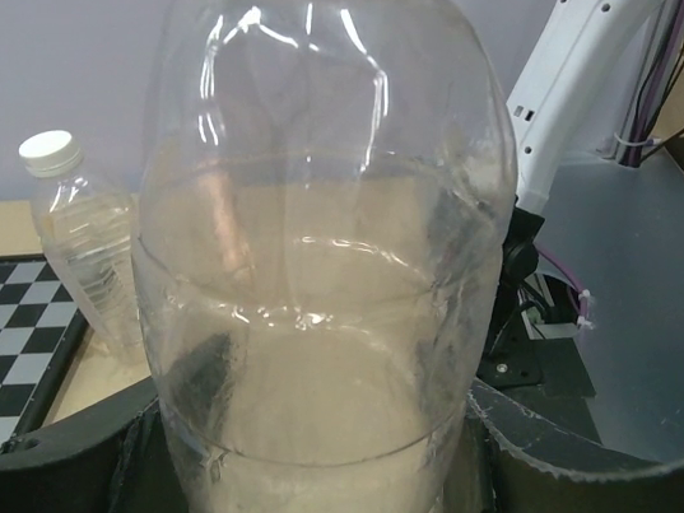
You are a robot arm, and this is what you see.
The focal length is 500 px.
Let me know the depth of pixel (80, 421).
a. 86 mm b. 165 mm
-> a
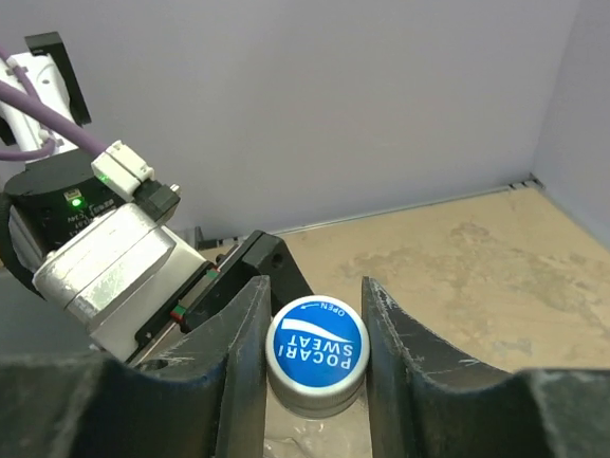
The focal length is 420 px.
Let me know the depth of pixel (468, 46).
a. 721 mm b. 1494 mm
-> a
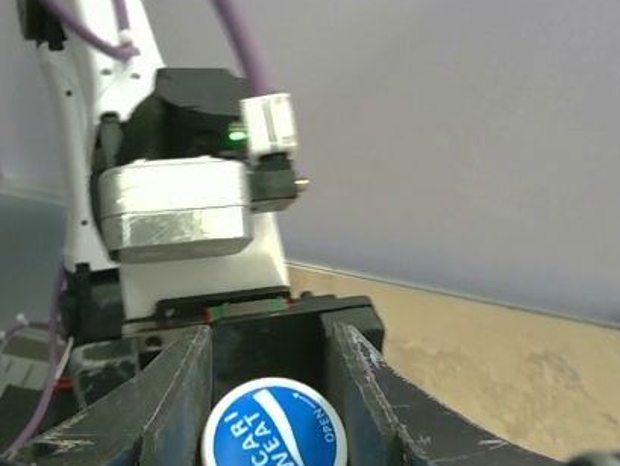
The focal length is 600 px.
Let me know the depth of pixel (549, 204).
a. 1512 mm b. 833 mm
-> b
